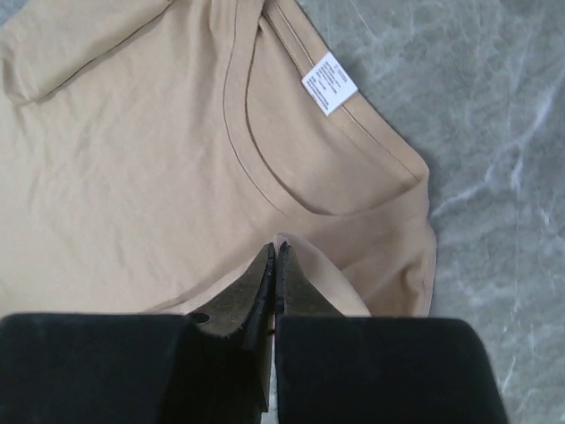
- Tell me how far into the scene the spot at pixel <545, 124> sits, measured from the camera.
- Approx. 20.9 centimetres
- Tell me how far into the scene the spot at pixel <447, 163> sits, measured from the camera.
- Approx. 23.2 centimetres
- Tell me how far into the scene the spot at pixel <207, 407> sits, measured from the camera.
- Approx. 4.5 centimetres
